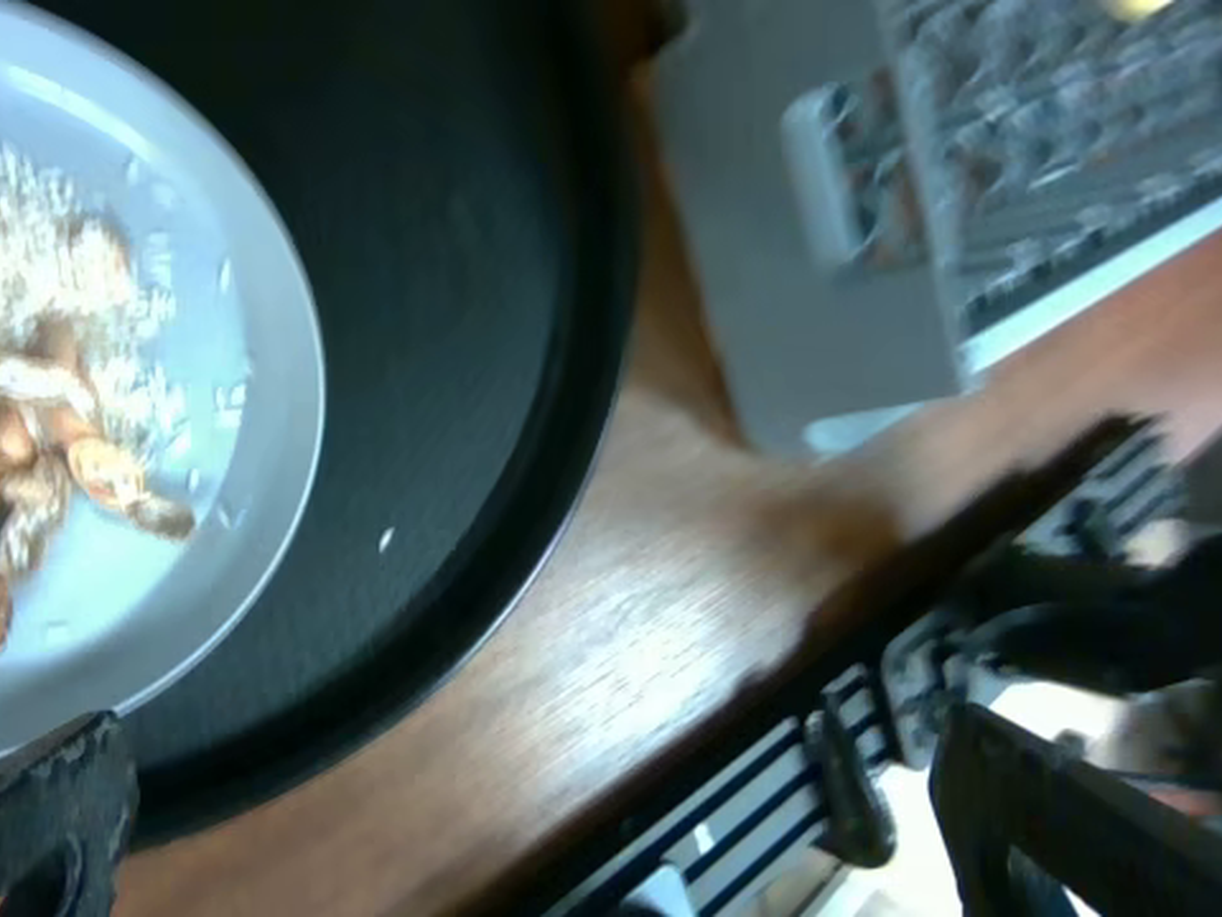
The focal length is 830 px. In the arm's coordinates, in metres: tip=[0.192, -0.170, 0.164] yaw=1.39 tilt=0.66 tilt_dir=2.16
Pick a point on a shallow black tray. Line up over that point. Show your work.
Shallow black tray: pixel (416, 113)
Where the gripper would land: (261, 567)
Gap right in the image: about 0.053 m
Gap up in the image: about 0.147 m
Image right, in the arm's axes = (cos(yaw), sin(yaw)) = (cos(1.39), sin(1.39)) = (0.180, 0.984)
Image up, in the arm's axes = (-sin(yaw), cos(yaw)) = (-0.984, 0.180)
Move = gap right * image right + gap up * image up = 0.053 * (0.180, 0.984) + 0.147 * (-0.984, 0.180) = (-0.135, 0.079) m
Goal = tip + move = (0.192, -0.170) + (-0.135, 0.079) = (0.057, -0.091) m
Length of the move = sqrt((-0.135)^2 + 0.079^2) = 0.156 m
Lined up before moving (within 0.02 m)? 0.156 >= 0.02, so no
